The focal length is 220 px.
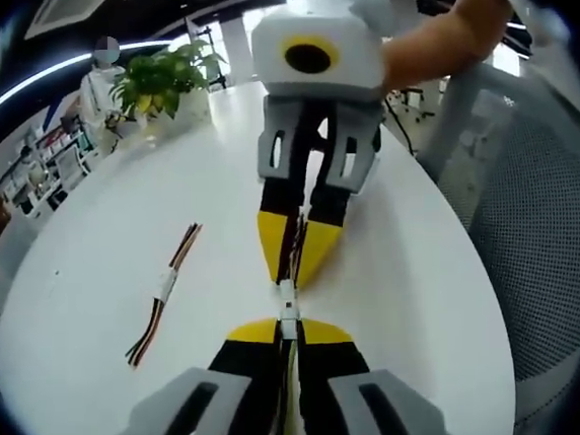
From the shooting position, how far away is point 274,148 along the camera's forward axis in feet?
0.446

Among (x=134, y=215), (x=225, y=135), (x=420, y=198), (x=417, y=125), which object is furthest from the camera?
(x=417, y=125)

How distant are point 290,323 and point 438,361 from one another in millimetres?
102

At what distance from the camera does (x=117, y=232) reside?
0.243 meters

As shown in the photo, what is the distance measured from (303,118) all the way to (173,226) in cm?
19.1

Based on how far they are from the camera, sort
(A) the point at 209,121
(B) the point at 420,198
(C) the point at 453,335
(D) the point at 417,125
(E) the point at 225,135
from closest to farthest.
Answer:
(C) the point at 453,335, (B) the point at 420,198, (E) the point at 225,135, (A) the point at 209,121, (D) the point at 417,125

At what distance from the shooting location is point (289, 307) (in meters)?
0.129

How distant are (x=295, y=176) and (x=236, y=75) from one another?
535.0cm

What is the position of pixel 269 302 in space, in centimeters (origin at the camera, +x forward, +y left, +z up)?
(14.3, 1.5, -6.0)

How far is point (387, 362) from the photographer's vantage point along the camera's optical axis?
97 millimetres

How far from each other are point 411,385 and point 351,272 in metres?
0.095

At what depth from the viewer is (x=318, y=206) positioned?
131 mm

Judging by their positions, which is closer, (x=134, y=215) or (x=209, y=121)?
(x=134, y=215)

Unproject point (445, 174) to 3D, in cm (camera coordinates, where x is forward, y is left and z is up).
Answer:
(21.6, -19.7, 5.5)

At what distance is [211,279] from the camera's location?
6.49 inches

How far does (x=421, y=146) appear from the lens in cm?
25.3

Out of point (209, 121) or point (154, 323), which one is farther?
point (209, 121)

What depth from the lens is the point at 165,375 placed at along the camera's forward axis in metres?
0.103

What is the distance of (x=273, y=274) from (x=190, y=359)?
0.089m

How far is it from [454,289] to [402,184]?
136mm

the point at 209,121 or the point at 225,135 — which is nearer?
the point at 225,135

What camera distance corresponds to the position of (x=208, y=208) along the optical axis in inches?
9.48

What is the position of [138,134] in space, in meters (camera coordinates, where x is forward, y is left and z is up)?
(0.528, 0.490, 0.272)
